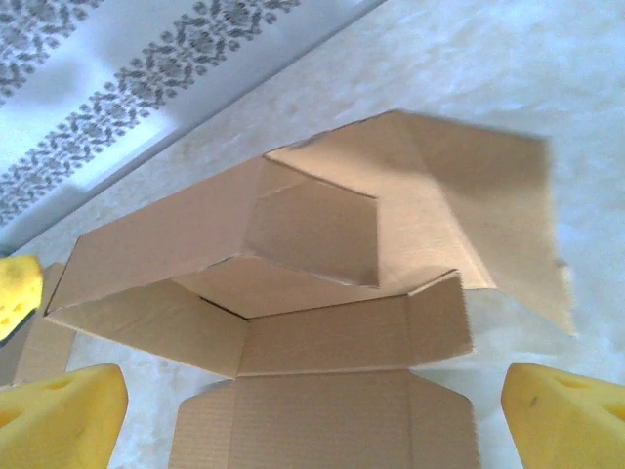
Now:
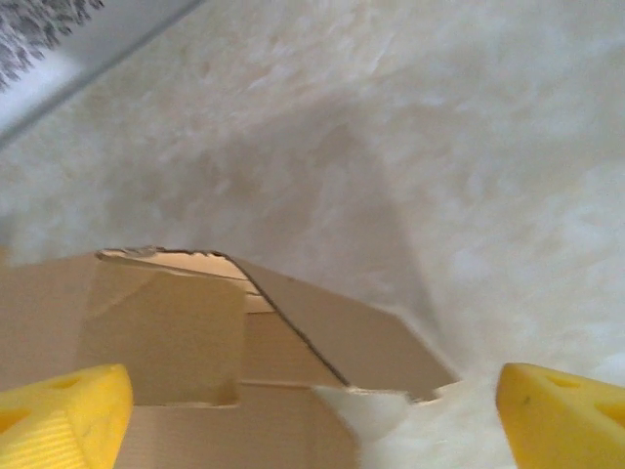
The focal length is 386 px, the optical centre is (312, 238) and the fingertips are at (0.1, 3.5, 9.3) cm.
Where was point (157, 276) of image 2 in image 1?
[307, 181]
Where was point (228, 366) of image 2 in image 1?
[370, 258]
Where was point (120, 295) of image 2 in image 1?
[281, 186]
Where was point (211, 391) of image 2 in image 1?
[354, 272]
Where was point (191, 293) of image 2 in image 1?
[334, 198]
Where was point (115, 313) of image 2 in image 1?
[277, 198]
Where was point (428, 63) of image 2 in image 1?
[503, 79]
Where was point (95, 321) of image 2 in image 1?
[262, 201]
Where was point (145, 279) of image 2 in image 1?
[299, 181]
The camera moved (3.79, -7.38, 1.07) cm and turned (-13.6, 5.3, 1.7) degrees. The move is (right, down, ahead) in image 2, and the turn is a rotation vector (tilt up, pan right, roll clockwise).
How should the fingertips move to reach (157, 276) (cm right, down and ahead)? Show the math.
Same point in image 1: (307, 181)
Lens distortion: small
With the camera's turn undone = (307, 181) rotated by (13.6, -5.3, -1.7) degrees = (266, 82)
Shift in y = 82 - 276 = -194 px
Pixels from centre = 82 - 238 = -156 px
Depth = (focal length × move down - pixels from centre × move ahead) / shift = (386 × (-7.38) - (-156) × 1.07) / (-194) = (-2848.68 - (-166.92)) / (-194) = -2681.76 / (-194) = 13.8 cm
Right of the camera = (x - centre x) × depth / focal length = (157 - 312) × 13.8 / 386 = -5.5 cm
Down from the camera = (y - centre y) × depth / focal length = (276 - 238) × 13.8 / 386 = 1.4 cm
Offset = (right, down, depth) - fingertips = (-5.5, 1.4, 13.8) - (0.1, 3.5, 9.3) = (-5.6, -2.1, 4.5) cm
Would the fingertips close on that exact spot? no
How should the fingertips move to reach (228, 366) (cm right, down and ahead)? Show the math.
Same point in image 1: (370, 258)
Lens distortion: small
With the camera's turn undone = (370, 258) rotated by (13.6, -5.3, -1.7) degrees = (334, 164)
Shift in y = 164 - 366 = -202 px
Pixels from centre = 164 - 238 = -74 px
Depth = (focal length × move down - pixels from centre × move ahead) / shift = (386 × (-7.38) - (-74) × 1.07) / (-202) = (-2848.68 - (-79.18)) / (-202) = -2769.5 / (-202) = 13.7 cm
Right of the camera = (x - centre x) × depth / focal length = (228 - 312) × 13.7 / 386 = -3.0 cm
Down from the camera = (y - centre y) × depth / focal length = (366 - 238) × 13.7 / 386 = 4.5 cm
Offset = (right, down, depth) - fingertips = (-3.0, 4.5, 13.7) - (0.1, 3.5, 9.3) = (-3.1, 1.0, 4.4) cm
Would the fingertips close on that exact spot? no
